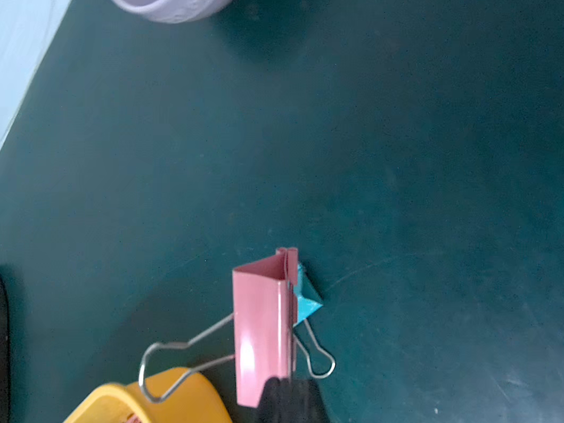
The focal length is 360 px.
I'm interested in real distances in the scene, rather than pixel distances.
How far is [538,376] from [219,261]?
0.633 ft

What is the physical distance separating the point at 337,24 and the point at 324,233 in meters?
0.12

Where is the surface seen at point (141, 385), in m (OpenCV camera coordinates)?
(-0.088, 0.101, 0.227)

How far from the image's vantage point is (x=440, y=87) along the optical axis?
7.16 inches

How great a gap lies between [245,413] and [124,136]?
0.24 metres

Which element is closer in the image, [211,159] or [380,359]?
[380,359]

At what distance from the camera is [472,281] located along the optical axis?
177 mm

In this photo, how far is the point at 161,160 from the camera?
299 millimetres

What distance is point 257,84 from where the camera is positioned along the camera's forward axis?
0.24m

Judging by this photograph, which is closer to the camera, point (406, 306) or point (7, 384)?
point (406, 306)

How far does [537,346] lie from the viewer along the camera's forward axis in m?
0.16

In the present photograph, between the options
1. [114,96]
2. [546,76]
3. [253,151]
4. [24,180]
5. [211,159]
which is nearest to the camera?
[546,76]

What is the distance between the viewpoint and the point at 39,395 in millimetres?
425

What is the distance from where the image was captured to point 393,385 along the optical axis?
19.9 centimetres

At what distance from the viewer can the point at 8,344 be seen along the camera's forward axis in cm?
46.9

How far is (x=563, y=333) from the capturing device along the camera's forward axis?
0.16 m

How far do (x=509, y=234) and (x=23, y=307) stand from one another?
1.700 feet

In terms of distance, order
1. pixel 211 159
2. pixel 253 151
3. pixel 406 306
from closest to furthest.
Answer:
pixel 406 306 → pixel 253 151 → pixel 211 159

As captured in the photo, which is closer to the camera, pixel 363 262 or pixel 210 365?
pixel 363 262

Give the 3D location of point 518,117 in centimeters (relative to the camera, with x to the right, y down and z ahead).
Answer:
(10.9, -4.1, 16.5)

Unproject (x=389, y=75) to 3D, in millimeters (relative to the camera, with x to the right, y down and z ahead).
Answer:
(59, -70, 195)

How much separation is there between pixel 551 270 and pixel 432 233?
5.0 centimetres

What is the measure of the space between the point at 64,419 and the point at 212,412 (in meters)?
0.26
